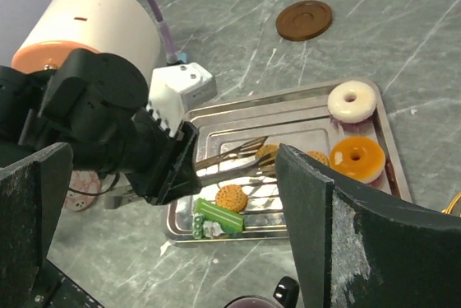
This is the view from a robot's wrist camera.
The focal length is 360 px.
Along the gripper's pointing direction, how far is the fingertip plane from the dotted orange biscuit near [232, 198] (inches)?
About 6.4 in
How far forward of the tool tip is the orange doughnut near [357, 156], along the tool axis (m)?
About 0.183 m
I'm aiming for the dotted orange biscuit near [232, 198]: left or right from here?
Right
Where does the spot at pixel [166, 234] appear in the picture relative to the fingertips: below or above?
Below
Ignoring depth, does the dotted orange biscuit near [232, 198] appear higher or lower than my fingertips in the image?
Lower
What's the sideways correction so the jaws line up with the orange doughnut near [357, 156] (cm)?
24.0 cm right
